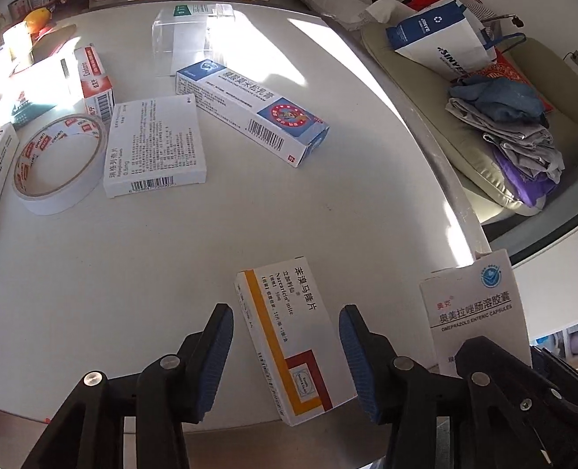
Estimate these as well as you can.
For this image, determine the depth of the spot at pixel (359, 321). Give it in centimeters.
10.3

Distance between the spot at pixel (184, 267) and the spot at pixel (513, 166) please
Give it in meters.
0.728

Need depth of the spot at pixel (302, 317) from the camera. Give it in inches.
5.5

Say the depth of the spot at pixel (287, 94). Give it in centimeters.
25.6

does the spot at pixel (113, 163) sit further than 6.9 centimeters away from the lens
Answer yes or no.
Yes

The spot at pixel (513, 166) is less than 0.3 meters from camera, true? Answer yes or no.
No

